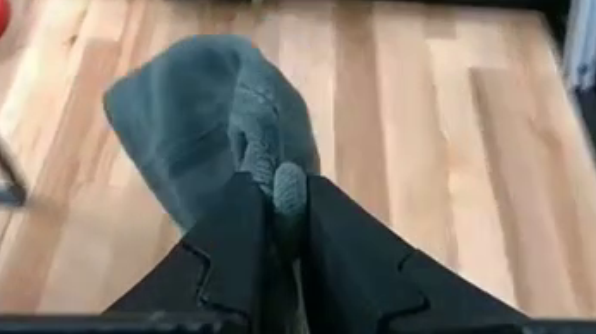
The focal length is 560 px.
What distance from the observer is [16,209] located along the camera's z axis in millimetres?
439

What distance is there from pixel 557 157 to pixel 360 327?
0.51 metres

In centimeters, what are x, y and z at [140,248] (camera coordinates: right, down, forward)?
(-12.5, 6.4, 43.6)

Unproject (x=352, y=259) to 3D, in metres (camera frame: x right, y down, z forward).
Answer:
(0.007, 0.012, 0.074)

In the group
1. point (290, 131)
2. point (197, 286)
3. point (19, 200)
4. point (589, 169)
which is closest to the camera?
point (197, 286)

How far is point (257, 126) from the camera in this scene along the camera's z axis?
0.382ft

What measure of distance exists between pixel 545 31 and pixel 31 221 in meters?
0.54

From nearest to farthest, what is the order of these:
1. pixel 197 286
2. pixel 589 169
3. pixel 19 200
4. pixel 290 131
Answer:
pixel 197 286, pixel 290 131, pixel 19 200, pixel 589 169

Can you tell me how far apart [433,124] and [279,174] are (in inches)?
17.72

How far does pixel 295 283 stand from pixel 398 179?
40.8cm

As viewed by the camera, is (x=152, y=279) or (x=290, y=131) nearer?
(x=152, y=279)

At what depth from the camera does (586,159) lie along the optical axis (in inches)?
20.86

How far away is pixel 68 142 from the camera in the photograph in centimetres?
47.9

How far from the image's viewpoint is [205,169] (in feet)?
0.41

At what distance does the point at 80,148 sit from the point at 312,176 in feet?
1.38

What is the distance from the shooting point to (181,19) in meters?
0.58

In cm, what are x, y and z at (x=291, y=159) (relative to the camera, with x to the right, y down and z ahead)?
(-0.2, -0.2, 11.3)

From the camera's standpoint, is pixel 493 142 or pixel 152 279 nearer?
pixel 152 279

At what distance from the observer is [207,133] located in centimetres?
12.5

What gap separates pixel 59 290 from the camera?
1.345 ft

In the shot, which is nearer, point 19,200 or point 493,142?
point 19,200

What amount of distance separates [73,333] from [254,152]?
3.13 inches

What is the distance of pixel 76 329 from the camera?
0.109ft
